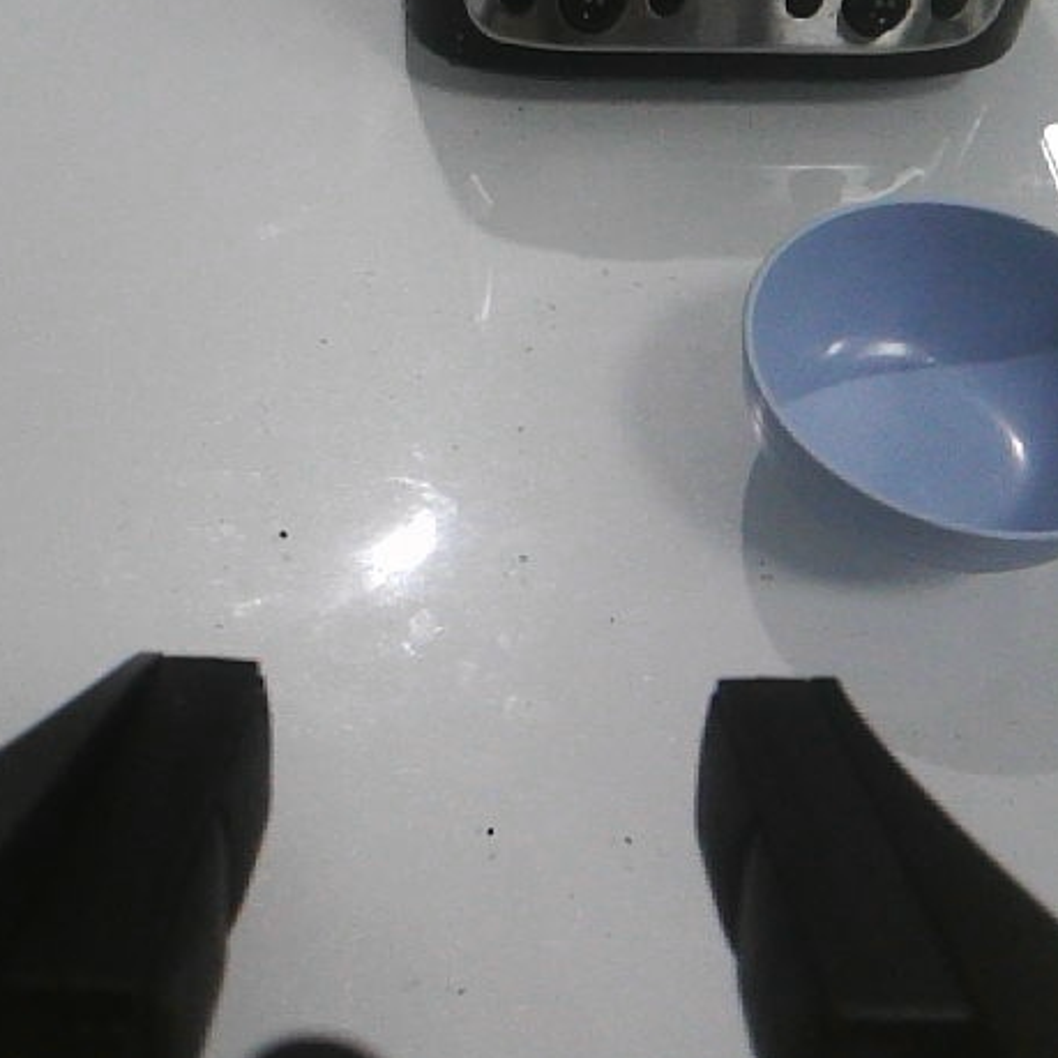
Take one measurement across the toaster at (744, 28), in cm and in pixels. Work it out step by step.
Physical size ≈ 25.0 cm
Opposite edges: (413, 28), (1017, 28)
Apparent size = 1017 - 413 = 604 px
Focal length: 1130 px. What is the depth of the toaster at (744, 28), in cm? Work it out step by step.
Distance from the camera = focal length · physical size / apparent size = 1130 · 25.0 / 604 = 46.8 cm
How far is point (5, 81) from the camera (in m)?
0.49
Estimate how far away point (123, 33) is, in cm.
51.1
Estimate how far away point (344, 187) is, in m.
0.46
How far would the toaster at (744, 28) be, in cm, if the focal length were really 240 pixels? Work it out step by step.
Distance from the camera = focal length · physical size / apparent size = 240 · 25.0 / 604 = 9.9 cm
